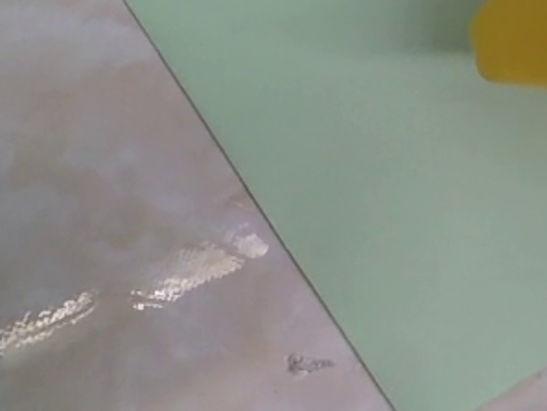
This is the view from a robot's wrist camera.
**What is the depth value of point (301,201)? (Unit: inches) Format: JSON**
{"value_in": 7.3}

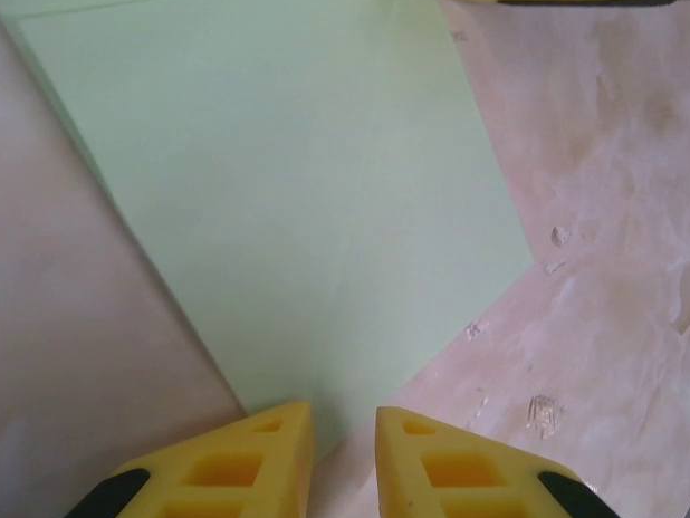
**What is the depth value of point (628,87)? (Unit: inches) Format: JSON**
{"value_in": 6.5}

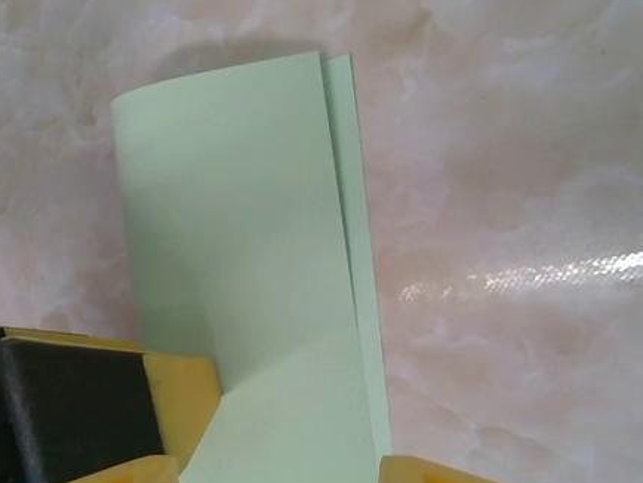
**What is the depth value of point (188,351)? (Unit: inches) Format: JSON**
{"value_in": 8.9}

